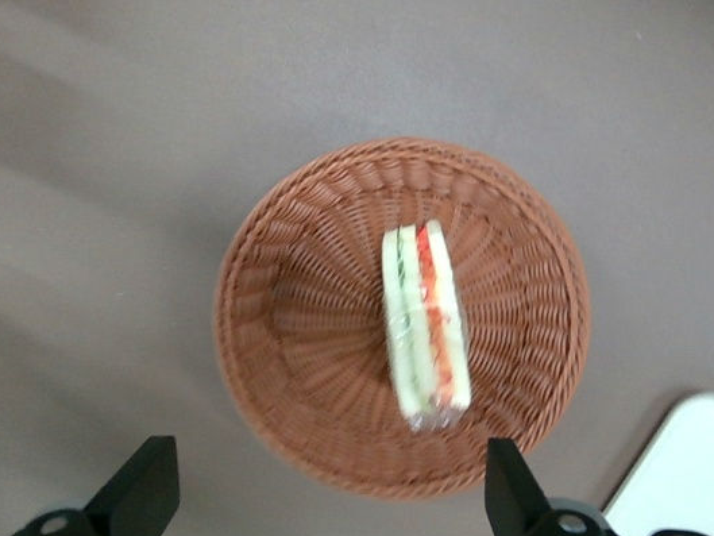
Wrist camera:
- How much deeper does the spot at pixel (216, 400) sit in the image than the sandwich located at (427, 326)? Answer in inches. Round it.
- 5 inches
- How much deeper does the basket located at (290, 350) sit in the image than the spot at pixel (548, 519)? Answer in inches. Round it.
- 14 inches
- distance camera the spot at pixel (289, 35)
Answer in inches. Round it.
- 17 inches
